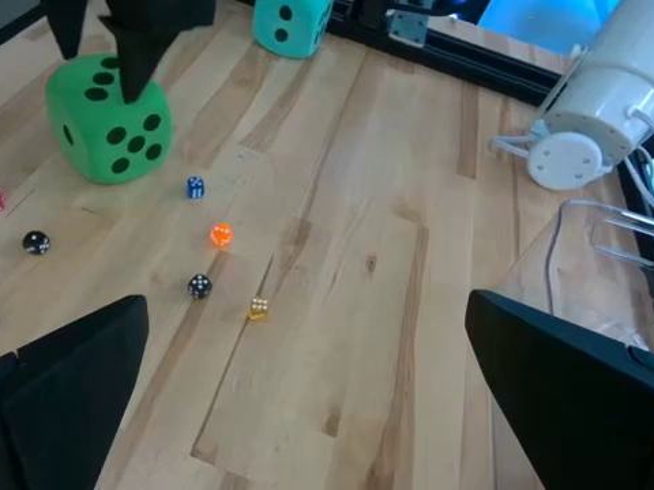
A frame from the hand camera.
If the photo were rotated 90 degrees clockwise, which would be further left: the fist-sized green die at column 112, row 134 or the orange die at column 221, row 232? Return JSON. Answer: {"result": "the orange die"}
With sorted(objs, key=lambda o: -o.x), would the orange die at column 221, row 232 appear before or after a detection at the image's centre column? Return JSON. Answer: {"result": "after"}
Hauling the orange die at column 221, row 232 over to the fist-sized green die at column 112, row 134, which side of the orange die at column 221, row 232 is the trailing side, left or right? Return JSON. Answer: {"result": "right"}
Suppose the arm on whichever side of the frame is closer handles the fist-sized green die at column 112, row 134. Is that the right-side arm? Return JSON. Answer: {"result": "no"}
